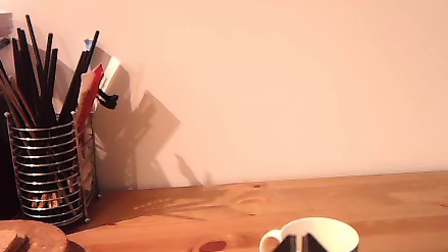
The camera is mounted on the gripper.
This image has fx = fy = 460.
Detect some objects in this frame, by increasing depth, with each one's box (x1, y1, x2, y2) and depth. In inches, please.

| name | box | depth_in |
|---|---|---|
| black chopstick | [11, 38, 37, 128] | 21.3 |
| black chopstick | [17, 29, 43, 122] | 21.4 |
| black chopstick | [26, 14, 47, 94] | 21.9 |
| metal wire utensil holder | [5, 112, 99, 226] | 22.9 |
| black chopstick | [58, 51, 89, 124] | 23.0 |

